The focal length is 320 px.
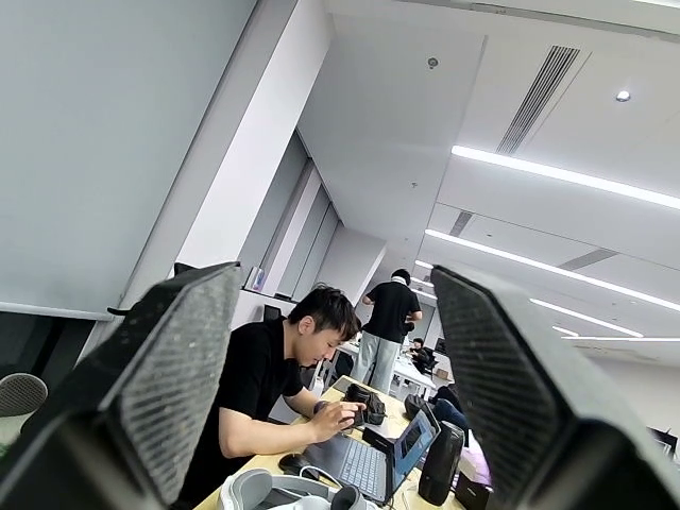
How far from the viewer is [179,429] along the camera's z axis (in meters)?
0.067

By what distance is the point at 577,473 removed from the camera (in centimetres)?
4.9

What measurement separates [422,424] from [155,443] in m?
1.096

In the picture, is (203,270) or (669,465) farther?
(203,270)

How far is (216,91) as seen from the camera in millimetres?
1509

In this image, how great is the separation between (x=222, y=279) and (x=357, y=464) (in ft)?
3.644

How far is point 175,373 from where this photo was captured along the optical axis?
0.212 feet

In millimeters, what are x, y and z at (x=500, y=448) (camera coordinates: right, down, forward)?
(32, 37, 64)

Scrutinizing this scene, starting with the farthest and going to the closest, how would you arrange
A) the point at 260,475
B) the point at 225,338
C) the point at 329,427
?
1. the point at 329,427
2. the point at 260,475
3. the point at 225,338

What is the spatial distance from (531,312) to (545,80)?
89.02 inches

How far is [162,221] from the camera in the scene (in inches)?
55.58

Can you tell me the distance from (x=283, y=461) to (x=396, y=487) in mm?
316

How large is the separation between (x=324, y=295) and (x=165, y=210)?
85.7 cm

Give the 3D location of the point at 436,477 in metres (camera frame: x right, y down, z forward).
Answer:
(0.292, 0.641, 0.961)

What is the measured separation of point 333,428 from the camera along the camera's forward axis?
3.194ft

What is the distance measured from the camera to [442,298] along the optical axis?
92 millimetres

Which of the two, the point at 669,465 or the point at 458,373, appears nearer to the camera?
the point at 669,465

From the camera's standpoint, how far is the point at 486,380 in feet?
0.226

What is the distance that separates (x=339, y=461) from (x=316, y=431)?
0.127m

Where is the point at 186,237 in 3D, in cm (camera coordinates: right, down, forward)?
(-64.9, -10.6, 138.2)

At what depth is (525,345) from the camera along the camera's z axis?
59 mm

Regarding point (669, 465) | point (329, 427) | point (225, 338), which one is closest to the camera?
point (669, 465)

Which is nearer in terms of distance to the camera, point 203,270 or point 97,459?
point 97,459
